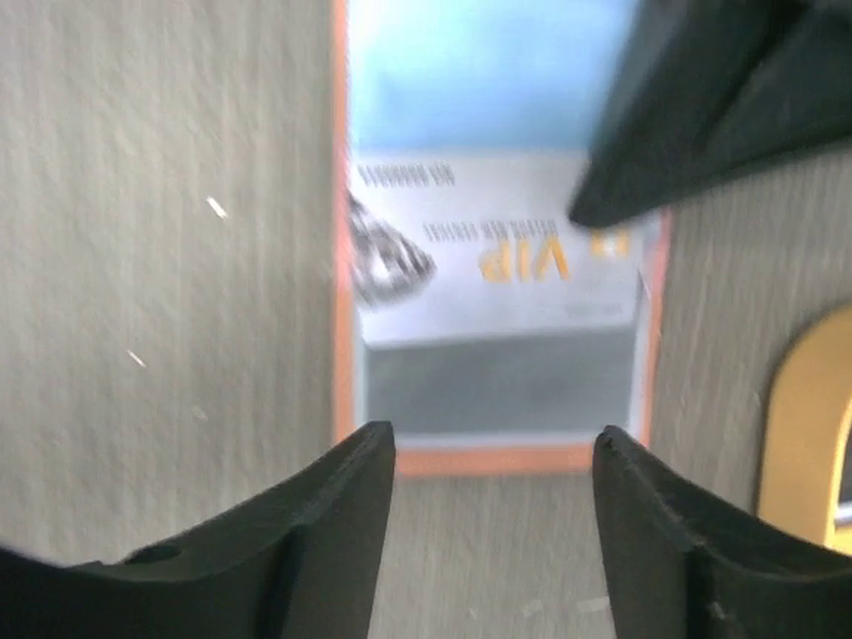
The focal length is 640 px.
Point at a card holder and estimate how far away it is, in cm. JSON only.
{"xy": [474, 89], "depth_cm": 18.2}
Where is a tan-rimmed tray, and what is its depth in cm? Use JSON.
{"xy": [801, 384], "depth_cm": 21.0}
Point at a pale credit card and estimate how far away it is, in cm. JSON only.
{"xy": [504, 266], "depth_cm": 19.9}
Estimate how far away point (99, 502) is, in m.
0.190
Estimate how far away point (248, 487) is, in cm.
19.9
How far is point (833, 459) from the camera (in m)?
0.193
